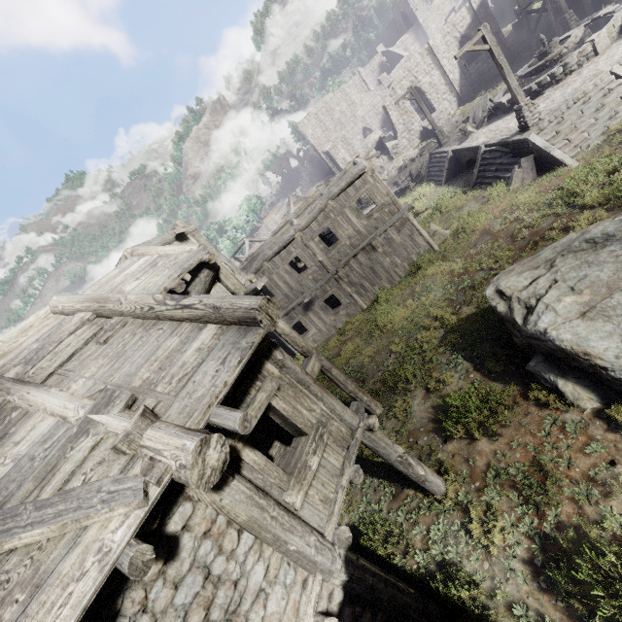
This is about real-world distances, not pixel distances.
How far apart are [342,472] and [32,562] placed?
4052mm

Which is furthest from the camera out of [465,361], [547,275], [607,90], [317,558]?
[607,90]

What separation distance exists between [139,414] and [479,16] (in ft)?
154

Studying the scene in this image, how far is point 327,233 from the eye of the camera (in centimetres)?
2367

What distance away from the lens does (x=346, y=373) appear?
13.5 m

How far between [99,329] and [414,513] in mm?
7950

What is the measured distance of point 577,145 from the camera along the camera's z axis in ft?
42.7

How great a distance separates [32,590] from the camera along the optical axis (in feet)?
9.07

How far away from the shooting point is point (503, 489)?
6184mm

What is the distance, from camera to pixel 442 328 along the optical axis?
11.2 meters

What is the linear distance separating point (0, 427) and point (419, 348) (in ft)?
35.6

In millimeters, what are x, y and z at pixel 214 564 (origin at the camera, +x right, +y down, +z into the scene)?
(-1156, 3026, 3717)

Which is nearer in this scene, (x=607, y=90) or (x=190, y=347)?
(x=190, y=347)

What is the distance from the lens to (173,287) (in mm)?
6879

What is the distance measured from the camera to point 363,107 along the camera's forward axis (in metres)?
52.6

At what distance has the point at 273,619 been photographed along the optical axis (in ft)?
12.7

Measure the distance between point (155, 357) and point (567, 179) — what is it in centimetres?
1485

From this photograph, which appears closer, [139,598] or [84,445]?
[139,598]

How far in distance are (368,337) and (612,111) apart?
13434 mm

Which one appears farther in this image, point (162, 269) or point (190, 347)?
point (162, 269)

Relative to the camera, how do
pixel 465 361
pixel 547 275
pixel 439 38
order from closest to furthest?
pixel 547 275 → pixel 465 361 → pixel 439 38

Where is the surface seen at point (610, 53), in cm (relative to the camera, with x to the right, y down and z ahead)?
(1358, -1164, 1409)

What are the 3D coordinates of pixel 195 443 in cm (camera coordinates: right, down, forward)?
(-120, 138, 324)
